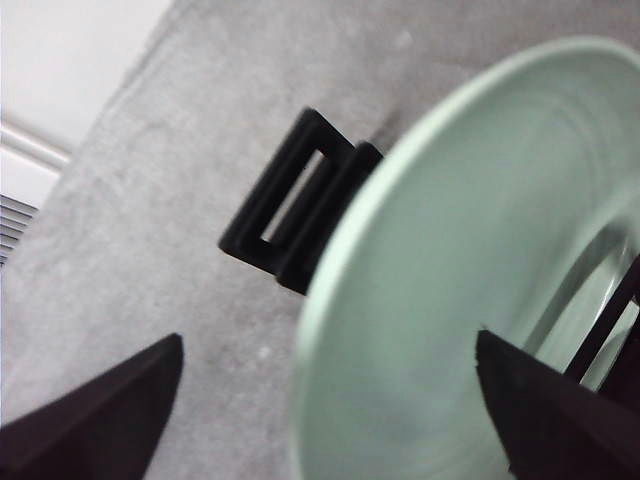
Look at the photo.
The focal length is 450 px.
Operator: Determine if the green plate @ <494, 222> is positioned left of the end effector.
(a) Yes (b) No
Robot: b
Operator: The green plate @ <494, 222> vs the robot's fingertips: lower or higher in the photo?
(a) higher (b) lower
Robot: a
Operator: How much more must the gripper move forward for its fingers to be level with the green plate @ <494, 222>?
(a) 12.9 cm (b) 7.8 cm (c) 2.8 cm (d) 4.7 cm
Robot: d
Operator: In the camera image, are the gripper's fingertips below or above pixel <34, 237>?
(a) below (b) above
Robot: a
